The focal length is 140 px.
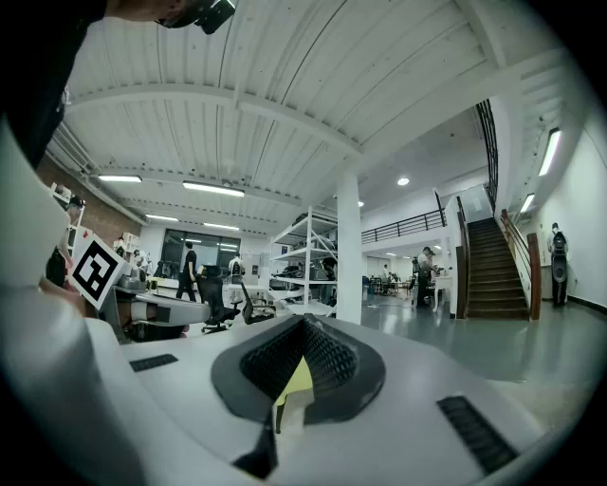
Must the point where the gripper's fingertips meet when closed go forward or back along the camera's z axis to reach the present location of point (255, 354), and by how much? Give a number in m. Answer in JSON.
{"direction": "back", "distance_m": 0.045}

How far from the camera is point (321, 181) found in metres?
2.622

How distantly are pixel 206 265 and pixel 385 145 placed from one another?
277.6 cm

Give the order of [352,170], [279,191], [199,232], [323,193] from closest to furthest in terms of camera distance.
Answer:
1. [352,170]
2. [323,193]
3. [279,191]
4. [199,232]

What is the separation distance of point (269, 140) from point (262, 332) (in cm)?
232.4

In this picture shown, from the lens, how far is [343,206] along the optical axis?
1944 millimetres

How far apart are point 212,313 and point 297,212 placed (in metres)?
3.348

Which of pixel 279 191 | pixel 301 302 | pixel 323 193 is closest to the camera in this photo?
pixel 301 302

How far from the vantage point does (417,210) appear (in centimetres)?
596.0

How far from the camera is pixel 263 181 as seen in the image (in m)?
2.749

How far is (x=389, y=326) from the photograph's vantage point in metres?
1.969

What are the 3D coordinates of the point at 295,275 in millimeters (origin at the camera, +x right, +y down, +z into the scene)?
(-188, 619, 2803)

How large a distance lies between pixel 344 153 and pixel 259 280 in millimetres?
5227

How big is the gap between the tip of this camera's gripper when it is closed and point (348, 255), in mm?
1750

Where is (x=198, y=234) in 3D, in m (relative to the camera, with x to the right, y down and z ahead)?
(-3.808, -0.348, 4.455)

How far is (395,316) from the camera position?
241.2 cm

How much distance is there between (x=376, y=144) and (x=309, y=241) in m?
1.545

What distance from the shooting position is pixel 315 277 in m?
1.910

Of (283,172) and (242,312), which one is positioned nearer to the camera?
(242,312)

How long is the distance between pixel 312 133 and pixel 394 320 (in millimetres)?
3206

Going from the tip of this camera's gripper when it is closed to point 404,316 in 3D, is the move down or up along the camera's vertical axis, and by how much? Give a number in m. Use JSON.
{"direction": "down", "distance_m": 1.380}

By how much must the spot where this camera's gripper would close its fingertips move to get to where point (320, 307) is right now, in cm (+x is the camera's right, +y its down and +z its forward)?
(23.8, 89.8, 196.8)

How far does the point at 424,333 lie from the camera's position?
1.446m

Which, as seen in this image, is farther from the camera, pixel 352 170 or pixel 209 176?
pixel 209 176

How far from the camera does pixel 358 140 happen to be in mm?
1648

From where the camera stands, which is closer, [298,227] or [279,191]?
[298,227]

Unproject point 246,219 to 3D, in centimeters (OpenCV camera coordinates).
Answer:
(-204.2, -86.5, 473.5)
